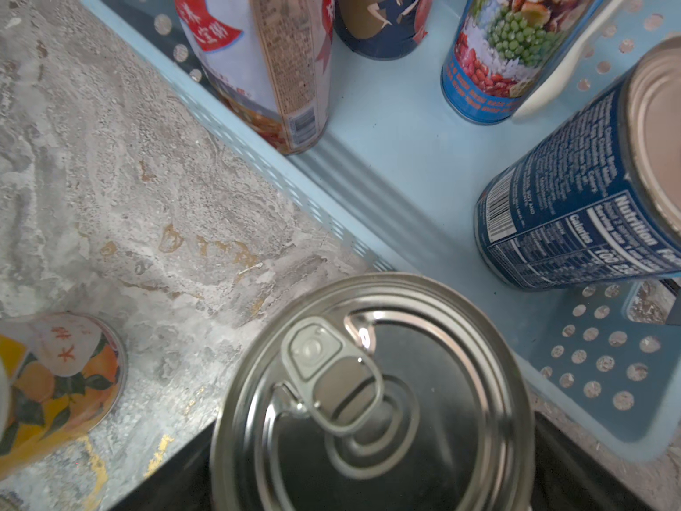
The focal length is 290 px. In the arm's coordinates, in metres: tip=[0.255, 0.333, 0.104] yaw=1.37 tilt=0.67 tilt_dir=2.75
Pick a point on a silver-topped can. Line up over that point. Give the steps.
Silver-topped can: at (672, 181)
Where the gripper would land: (363, 375)
Offset right in the picture ≈ 0.101 m
Offset up in the picture ≈ 0.078 m
Picture right, in the arm's axes = (cos(yaw), sin(yaw)) = (cos(1.37), sin(1.37)) = (0.199, 0.980)
Picture up, in the arm's axes = (-sin(yaw), cos(yaw)) = (-0.980, 0.199)
Move = offset right × picture right + offset up × picture up = 0.101 × (0.199, 0.980) + 0.078 × (-0.980, 0.199) = (-0.056, 0.115) m
Goal = tip + move = (0.255, 0.333) + (-0.056, 0.115) = (0.199, 0.448) m
Length of the move = √((-0.056)² + 0.115²) = 0.128 m
Lined up already (within 0.02 m)? 0.128 ≥ 0.02, so no
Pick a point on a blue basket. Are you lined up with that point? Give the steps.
Blue basket: at (397, 154)
Where the gripper would land: (363, 375)
Offset right in the picture ≈ 0.021 m
Offset up in the picture ≈ 0.140 m
Picture right, in the arm's axes = (cos(yaw), sin(yaw)) = (cos(1.37), sin(1.37)) = (0.199, 0.980)
Picture up, in the arm's axes = (-sin(yaw), cos(yaw)) = (-0.980, 0.199)
Move = offset right × picture right + offset up × picture up = 0.021 × (0.199, 0.980) + 0.140 × (-0.980, 0.199) = (-0.133, 0.048) m
Goal = tip + move = (0.255, 0.333) + (-0.133, 0.048) = (0.122, 0.381) m
Length of the move = √((-0.133)² + 0.048²) = 0.141 m
Lined up (within 0.02 m)? 0.141 ≥ 0.02, so no
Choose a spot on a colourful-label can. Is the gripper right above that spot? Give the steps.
Colourful-label can: at (379, 28)
Where the gripper would land: (363, 375)
Offset right in the picture ≈ 0.004 m
Offset up in the picture ≈ 0.205 m
Picture right, in the arm's axes = (cos(yaw), sin(yaw)) = (cos(1.37), sin(1.37)) = (0.199, 0.980)
Picture up, in the arm's axes = (-sin(yaw), cos(yaw)) = (-0.980, 0.199)
Move = offset right × picture right + offset up × picture up = 0.004 × (0.199, 0.980) + 0.205 × (-0.980, 0.199) = (-0.200, 0.045) m
Goal = tip + move = (0.255, 0.333) + (-0.200, 0.045) = (0.055, 0.378) m
Length of the move = √((-0.200)² + 0.045²) = 0.205 m
Lined up (within 0.02 m)? 0.205 ≥ 0.02, so no
